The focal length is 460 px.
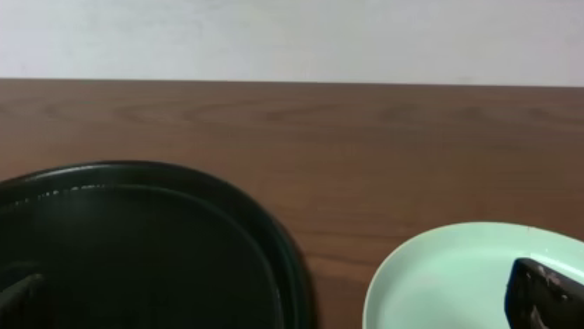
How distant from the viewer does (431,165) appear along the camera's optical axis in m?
0.438

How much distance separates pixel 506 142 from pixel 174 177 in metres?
0.328

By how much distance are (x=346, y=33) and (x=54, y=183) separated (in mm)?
375

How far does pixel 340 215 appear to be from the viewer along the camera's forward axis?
15.06 inches

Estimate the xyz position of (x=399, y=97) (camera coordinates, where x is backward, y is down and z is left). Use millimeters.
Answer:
(-564, -83, -131)

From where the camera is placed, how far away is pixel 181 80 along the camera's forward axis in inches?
25.31

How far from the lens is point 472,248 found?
1.053 ft

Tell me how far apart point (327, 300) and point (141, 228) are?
0.166m

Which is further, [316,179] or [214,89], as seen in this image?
[214,89]

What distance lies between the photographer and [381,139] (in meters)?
0.482

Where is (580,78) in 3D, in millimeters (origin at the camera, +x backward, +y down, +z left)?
(-554, -104, -345)

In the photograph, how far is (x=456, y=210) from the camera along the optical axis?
0.383m

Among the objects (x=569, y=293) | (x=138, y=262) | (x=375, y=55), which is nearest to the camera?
(x=569, y=293)

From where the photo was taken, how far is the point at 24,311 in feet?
0.277

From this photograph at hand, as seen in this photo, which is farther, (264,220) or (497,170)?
(497,170)

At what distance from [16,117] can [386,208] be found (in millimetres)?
487

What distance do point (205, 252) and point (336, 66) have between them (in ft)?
1.099

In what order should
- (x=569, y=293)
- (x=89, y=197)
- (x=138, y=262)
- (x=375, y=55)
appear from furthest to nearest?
(x=375, y=55), (x=89, y=197), (x=138, y=262), (x=569, y=293)

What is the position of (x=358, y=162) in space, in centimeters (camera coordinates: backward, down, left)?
(-44.8, -0.3, -6.4)

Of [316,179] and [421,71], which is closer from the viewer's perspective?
[316,179]

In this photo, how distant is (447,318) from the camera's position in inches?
11.38

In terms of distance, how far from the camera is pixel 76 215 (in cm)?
39.2

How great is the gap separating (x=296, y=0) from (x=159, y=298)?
1.290ft
